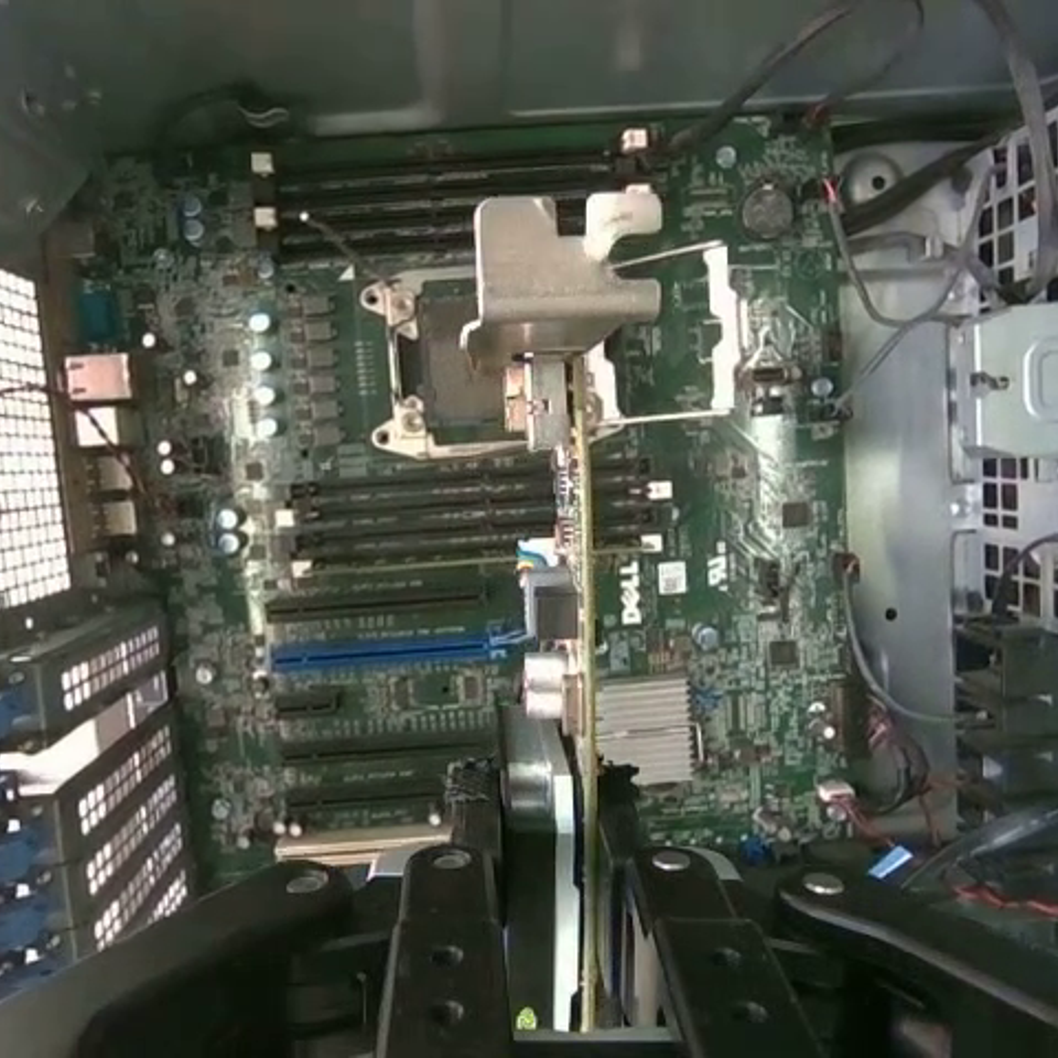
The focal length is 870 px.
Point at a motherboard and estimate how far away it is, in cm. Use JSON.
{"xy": [349, 541], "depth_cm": 35.3}
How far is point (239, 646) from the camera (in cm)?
36.2
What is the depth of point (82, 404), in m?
0.323
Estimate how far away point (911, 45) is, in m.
0.291
